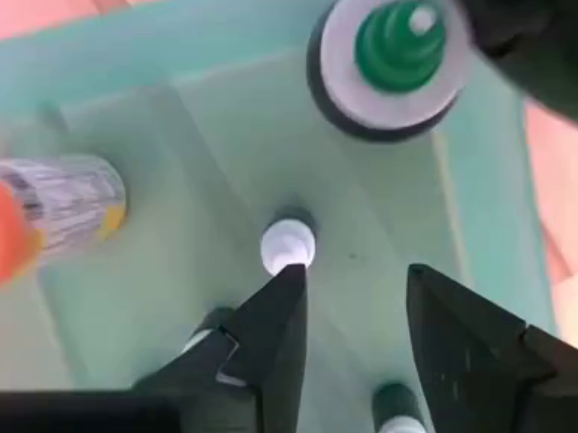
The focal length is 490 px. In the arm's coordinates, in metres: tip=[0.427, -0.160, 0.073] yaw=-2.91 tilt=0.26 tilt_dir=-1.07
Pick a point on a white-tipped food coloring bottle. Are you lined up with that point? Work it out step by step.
White-tipped food coloring bottle: at (287, 245)
Where the gripper would land: (363, 235)
Offset right in the picture ≈ -0.021 m
Offset up in the picture ≈ 0.005 m, ignoring height (the point only appears below the landing spot because of the viewpoint)
Picture right, in the arm's axes = (cos(yaw), sin(yaw)) = (cos(-2.91), sin(-2.91)) = (-0.973, -0.230)
Picture up, in the arm's axes = (-sin(yaw), cos(yaw)) = (0.230, -0.973)
Move = offset right · picture right + offset up · picture up = -0.021 · (-0.973, -0.230) + 0.005 · (0.230, -0.973) = (0.022, 0.000) m
Target = tip + move = (0.427, -0.160) + (0.022, 0.000) = (0.449, -0.160) m
Length of the move = √(0.022² + 0.000²) = 0.022 m
Lined up (within 0.02 m)? 0.022 ≥ 0.02, so no
